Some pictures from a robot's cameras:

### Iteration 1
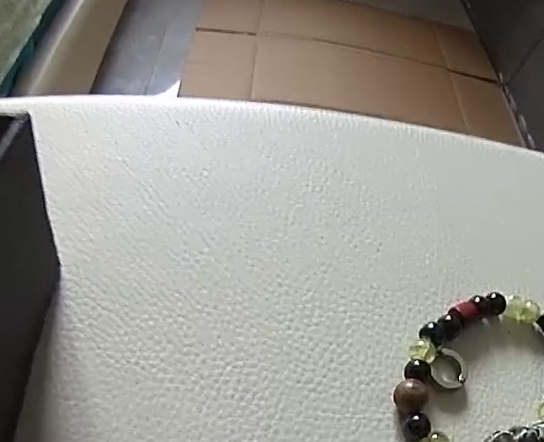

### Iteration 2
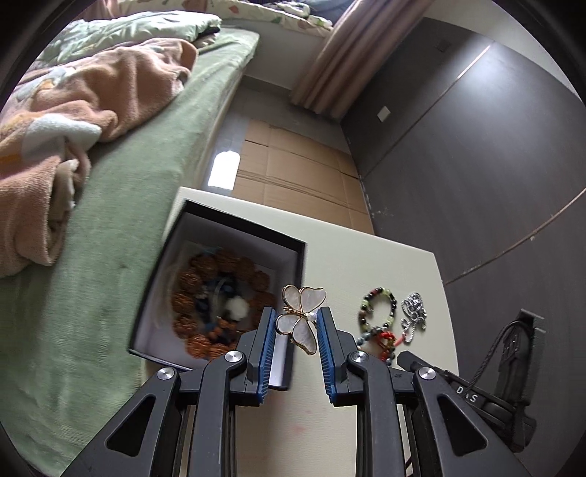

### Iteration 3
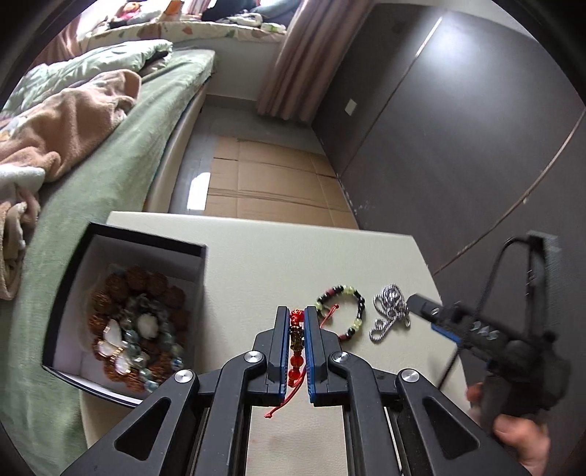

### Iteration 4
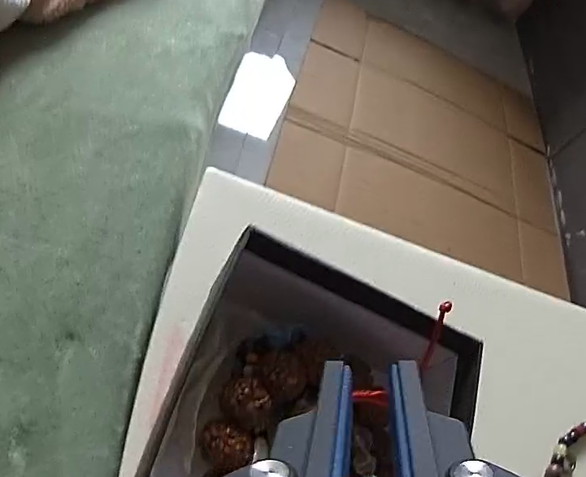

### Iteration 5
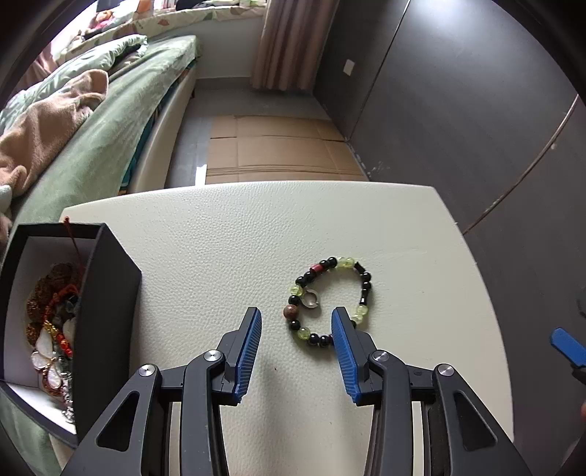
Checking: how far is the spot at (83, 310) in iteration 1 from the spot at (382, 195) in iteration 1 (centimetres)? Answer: 10.8
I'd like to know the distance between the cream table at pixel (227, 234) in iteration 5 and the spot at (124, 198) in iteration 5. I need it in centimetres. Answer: 11.1
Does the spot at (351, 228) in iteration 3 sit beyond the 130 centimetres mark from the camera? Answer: No.
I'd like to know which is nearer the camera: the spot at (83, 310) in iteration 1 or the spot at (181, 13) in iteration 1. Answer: spot at (83, 310) in iteration 1
